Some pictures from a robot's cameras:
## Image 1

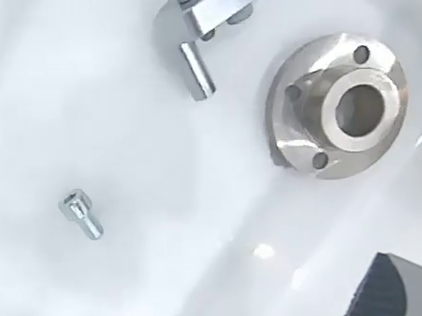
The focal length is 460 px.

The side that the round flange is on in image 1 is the right.
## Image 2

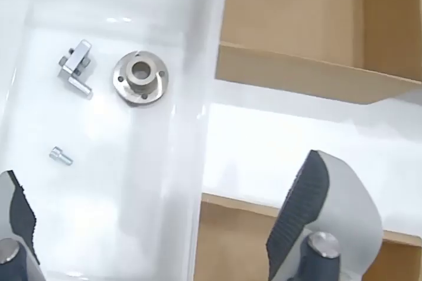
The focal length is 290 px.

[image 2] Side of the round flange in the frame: left.
